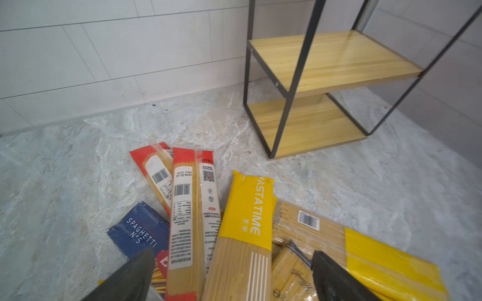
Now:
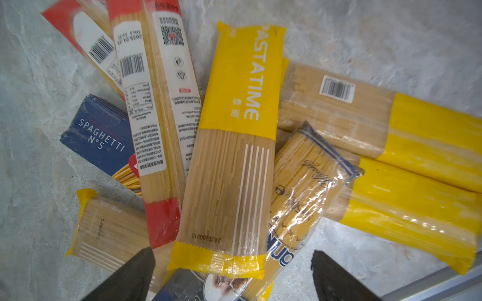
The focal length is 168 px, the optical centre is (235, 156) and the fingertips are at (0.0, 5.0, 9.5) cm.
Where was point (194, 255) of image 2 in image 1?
out of view
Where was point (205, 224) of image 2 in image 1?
out of view
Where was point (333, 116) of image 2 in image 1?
[308, 238]
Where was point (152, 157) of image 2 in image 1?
[183, 254]
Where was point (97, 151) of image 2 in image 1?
[134, 245]
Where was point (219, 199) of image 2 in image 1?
[232, 294]
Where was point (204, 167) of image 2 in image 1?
[222, 266]
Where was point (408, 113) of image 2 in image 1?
[357, 242]
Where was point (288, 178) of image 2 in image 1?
[282, 283]
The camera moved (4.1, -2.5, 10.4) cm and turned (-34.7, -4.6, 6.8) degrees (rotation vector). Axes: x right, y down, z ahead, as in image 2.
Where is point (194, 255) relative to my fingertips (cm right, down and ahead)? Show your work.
Match in image 1: out of view, so can't triangulate
Depth ~ 15.0 cm
Right of the camera ~ -3.6 cm
Down from the camera ~ 8.2 cm
Offset = (right, down, depth) - fingertips = (-3.6, 8.2, 15.0) - (0.0, 5.0, 9.5) = (-3.6, 3.2, 5.5) cm
Between the fingers? no
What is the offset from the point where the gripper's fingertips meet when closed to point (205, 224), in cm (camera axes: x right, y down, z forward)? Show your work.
Match in image 1: out of view, so can't triangulate
Depth ~ 15.5 cm
Right of the camera ~ -2.7 cm
Down from the camera ~ 5.8 cm
Offset = (right, down, depth) - fingertips = (-2.7, 5.8, 15.5) - (0.0, 5.0, 9.5) = (-2.7, 0.8, 6.0) cm
Between the fingers? no
